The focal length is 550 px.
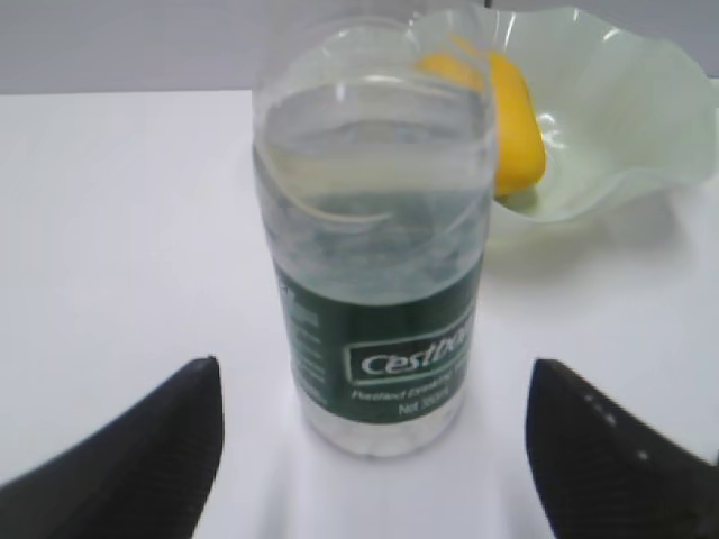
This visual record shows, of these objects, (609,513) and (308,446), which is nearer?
(609,513)

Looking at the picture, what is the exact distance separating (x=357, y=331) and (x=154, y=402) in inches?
2.18

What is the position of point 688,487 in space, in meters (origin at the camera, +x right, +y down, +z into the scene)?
(0.042, 0.031, 0.072)

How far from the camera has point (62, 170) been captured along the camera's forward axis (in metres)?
0.32

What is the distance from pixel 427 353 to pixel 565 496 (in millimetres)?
55

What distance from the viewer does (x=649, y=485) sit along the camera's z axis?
0.238 feet

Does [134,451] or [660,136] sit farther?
[660,136]

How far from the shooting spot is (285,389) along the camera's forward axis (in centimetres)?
20.4

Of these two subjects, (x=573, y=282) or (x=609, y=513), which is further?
(x=573, y=282)

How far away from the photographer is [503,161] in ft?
0.83

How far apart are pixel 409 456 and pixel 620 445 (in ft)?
0.36

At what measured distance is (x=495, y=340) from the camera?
219 millimetres

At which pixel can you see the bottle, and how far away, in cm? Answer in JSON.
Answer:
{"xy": [376, 258], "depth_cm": 12.6}

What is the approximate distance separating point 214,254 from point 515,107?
16.0cm

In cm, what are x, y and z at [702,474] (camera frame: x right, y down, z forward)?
(4.6, 3.0, 7.5)

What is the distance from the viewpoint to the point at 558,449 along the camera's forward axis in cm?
10.1

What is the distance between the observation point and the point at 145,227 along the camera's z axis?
27.9cm

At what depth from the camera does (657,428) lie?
0.19 metres
